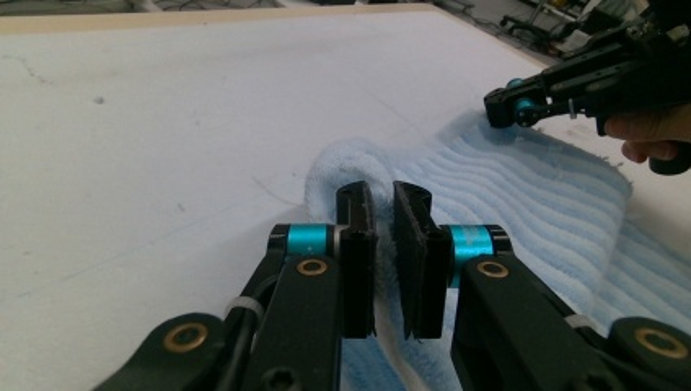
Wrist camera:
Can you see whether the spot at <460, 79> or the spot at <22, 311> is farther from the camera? the spot at <460, 79>
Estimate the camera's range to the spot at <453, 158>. 264 mm
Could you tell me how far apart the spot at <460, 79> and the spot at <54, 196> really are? 369 mm
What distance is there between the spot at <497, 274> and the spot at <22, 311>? 158 mm
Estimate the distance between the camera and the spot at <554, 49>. 2985 mm
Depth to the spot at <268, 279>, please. 74 mm
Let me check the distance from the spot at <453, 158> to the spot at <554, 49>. 3430 mm
